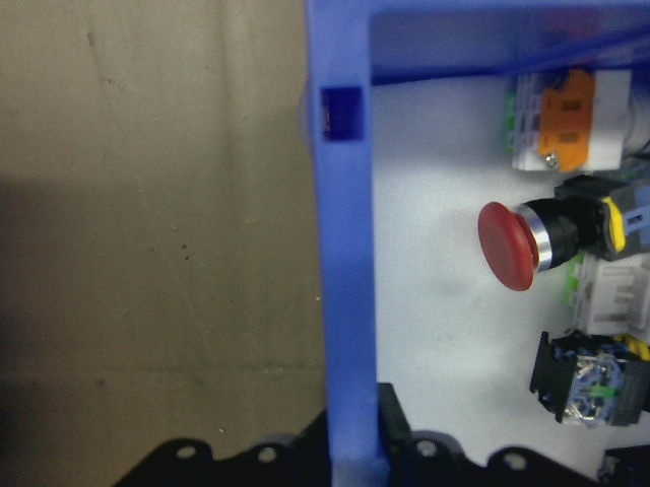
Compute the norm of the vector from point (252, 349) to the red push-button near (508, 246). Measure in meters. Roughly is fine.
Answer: approximately 0.15 meters
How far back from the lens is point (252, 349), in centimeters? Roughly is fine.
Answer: approximately 27 centimeters
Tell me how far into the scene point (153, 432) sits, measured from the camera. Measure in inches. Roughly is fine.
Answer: approximately 11 inches
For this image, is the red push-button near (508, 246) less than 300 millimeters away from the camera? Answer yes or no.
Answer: yes
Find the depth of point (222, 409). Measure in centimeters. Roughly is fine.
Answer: approximately 28 centimeters
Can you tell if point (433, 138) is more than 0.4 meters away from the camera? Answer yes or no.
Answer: no
